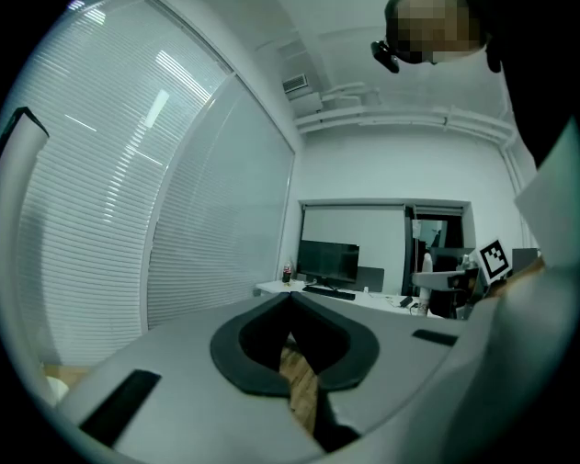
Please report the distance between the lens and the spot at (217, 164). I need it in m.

Approx. 0.754 meters.

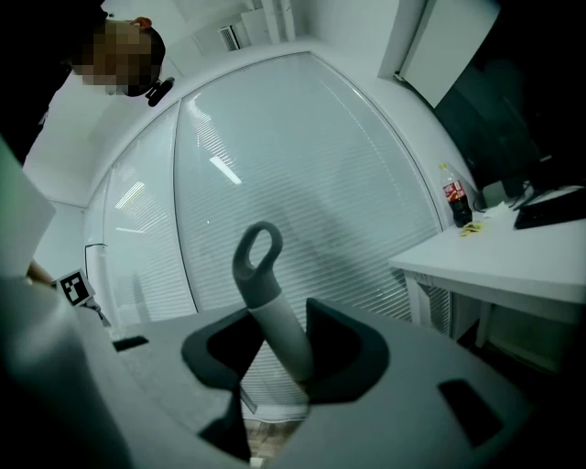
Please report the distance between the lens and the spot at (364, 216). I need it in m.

Approx. 0.478 meters.

